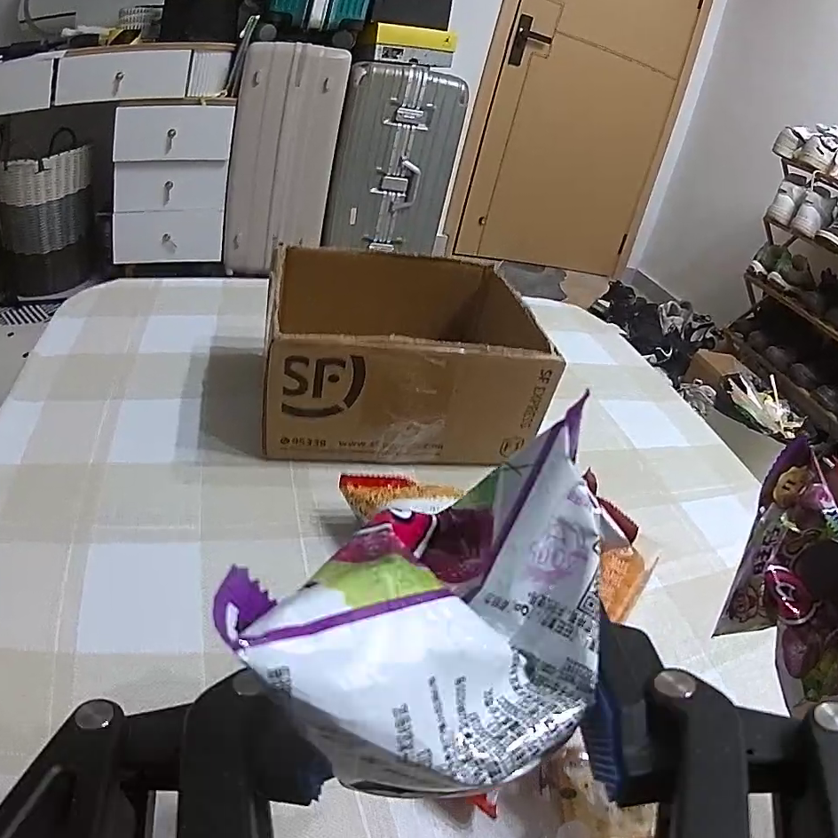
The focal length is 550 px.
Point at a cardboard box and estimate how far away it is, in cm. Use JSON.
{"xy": [393, 355], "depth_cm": 39.0}
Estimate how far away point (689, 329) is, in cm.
235.7
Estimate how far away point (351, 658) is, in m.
0.078
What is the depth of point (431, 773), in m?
0.076
